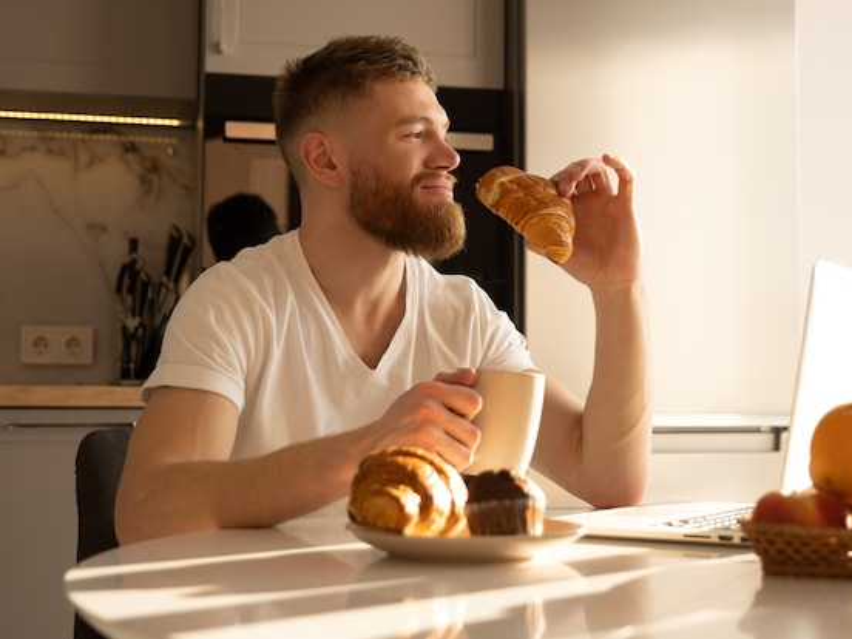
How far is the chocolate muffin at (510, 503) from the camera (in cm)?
98.3
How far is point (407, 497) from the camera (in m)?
0.97
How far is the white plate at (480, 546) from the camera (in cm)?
97.0
